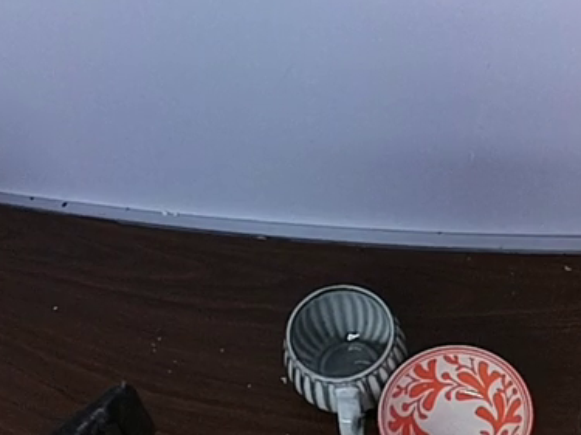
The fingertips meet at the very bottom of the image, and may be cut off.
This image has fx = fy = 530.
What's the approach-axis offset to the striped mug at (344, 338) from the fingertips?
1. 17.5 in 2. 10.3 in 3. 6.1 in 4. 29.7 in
2
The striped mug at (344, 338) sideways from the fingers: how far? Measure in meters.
0.016 m to the left
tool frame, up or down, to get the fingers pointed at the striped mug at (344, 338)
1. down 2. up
1
